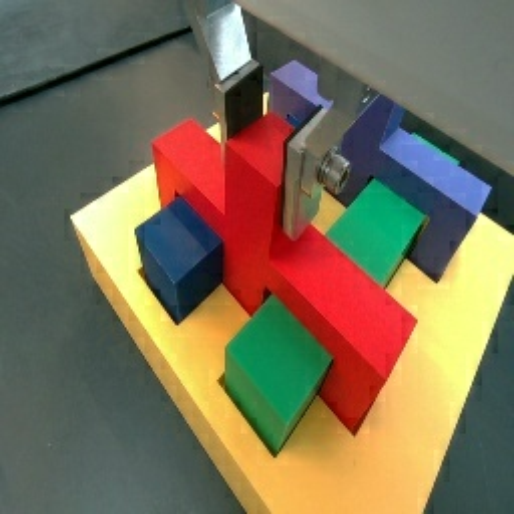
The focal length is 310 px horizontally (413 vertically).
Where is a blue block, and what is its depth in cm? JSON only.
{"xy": [181, 255], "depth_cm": 16.3}
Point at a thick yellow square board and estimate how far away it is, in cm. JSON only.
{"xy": [394, 458], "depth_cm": 14.9}
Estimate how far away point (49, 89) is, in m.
0.369
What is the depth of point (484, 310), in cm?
19.6
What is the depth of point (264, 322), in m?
0.148
